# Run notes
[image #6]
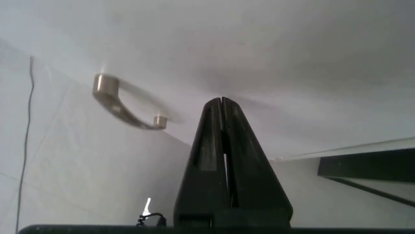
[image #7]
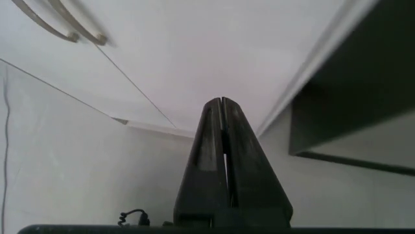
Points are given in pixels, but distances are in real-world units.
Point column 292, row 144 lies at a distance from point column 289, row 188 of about 186 mm.
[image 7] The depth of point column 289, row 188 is 896 mm.
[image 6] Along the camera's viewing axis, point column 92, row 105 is 1010 mm out.
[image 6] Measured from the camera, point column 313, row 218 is 841 mm away.
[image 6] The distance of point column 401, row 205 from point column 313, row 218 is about 335 mm.
